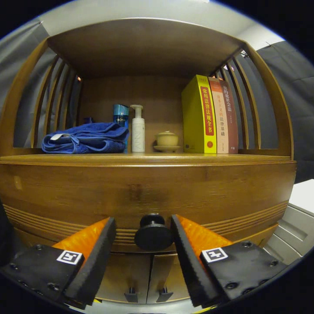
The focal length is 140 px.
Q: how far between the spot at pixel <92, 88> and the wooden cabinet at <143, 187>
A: 56.7 centimeters
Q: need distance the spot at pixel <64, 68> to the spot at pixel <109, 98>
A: 23.6 centimeters
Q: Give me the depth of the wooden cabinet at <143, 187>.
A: 15.4 centimeters
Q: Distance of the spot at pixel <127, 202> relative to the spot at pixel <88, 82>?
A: 61.1 centimeters
